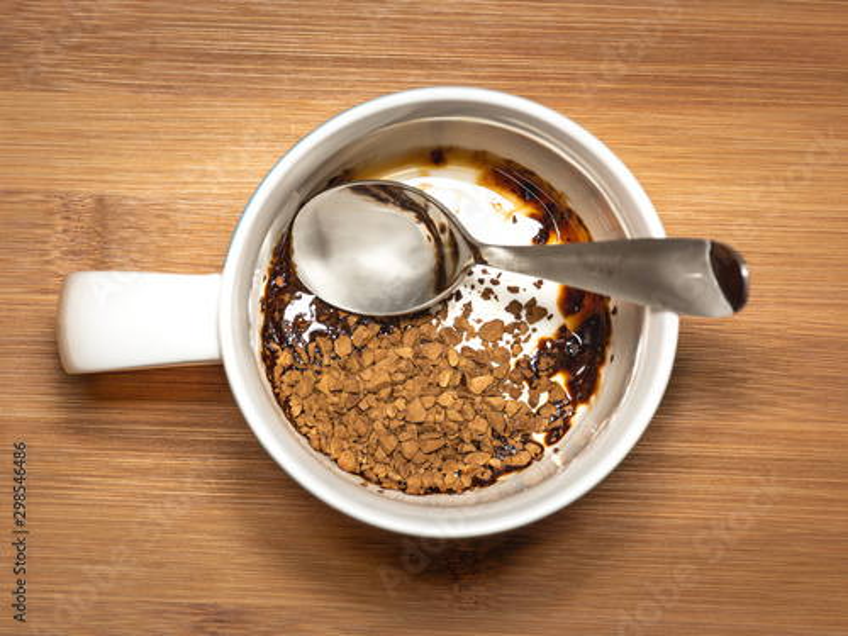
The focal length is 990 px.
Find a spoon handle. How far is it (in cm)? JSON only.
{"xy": [640, 270], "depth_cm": 18.2}
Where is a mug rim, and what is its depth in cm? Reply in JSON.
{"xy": [643, 368], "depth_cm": 19.7}
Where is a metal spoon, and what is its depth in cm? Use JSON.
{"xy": [438, 256], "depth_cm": 21.3}
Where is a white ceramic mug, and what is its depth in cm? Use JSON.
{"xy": [238, 290], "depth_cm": 19.3}
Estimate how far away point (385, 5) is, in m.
0.23
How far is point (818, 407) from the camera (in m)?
0.23
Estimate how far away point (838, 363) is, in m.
0.23
